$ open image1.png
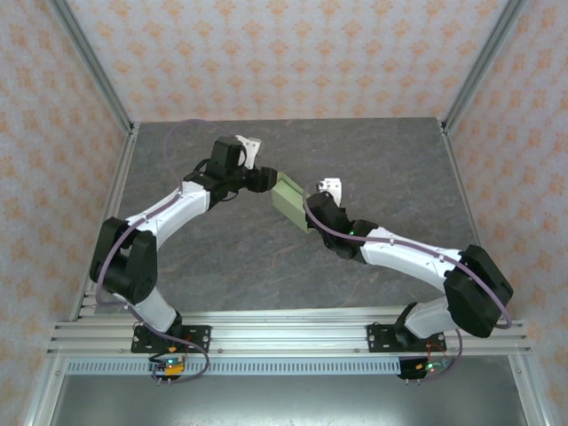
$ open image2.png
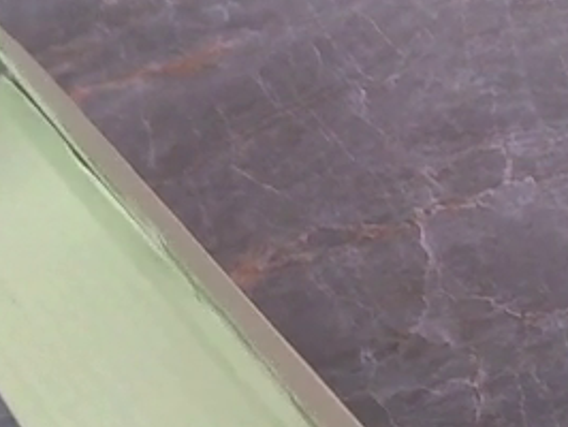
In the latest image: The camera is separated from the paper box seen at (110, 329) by 16 centimetres.
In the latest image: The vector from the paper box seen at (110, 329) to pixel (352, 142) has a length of 16 centimetres.
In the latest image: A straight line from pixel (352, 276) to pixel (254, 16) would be 13 centimetres long.
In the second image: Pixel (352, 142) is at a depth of 30 centimetres.
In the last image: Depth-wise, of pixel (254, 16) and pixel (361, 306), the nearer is pixel (361, 306).
